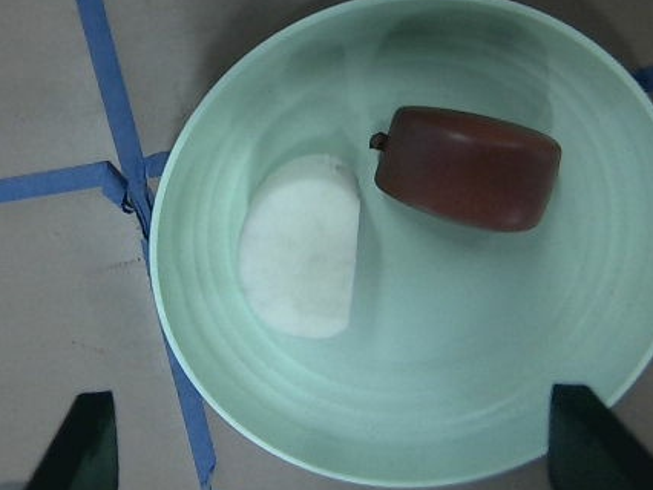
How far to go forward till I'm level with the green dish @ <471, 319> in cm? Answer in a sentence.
It's 13.4 centimeters.
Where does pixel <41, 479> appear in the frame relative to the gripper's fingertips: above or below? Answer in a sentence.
In the frame, pixel <41, 479> is below the gripper's fingertips.
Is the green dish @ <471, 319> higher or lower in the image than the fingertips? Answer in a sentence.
In the image, the green dish @ <471, 319> appears higher than the fingertips.
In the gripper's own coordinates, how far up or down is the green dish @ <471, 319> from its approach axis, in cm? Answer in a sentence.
Shift 2.6 centimeters down.
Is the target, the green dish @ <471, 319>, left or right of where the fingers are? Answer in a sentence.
Pretty sure it's right.
